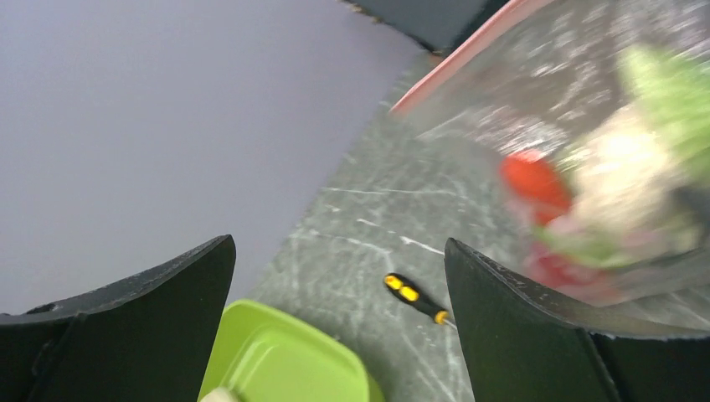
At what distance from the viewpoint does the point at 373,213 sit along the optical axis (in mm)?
628

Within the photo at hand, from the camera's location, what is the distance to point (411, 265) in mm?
518

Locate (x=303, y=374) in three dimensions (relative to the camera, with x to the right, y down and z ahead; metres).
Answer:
(-0.073, 0.248, 0.520)

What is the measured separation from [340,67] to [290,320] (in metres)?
0.513

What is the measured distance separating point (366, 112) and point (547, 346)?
0.774m

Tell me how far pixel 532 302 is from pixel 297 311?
1.854ft

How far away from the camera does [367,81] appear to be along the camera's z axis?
79.3 centimetres

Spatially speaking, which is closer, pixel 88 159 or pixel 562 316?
pixel 562 316

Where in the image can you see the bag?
[586, 126]

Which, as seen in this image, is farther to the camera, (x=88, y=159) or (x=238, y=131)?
(x=238, y=131)

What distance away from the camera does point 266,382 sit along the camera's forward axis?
1.817ft

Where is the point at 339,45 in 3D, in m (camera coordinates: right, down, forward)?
(-0.030, -0.321, 0.734)

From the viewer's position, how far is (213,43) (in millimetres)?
597

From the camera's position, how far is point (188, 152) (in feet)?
2.007

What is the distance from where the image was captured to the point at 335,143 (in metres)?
0.779

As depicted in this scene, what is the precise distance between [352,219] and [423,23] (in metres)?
0.390

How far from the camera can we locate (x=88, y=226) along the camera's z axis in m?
0.550

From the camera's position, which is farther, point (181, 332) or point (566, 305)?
point (181, 332)
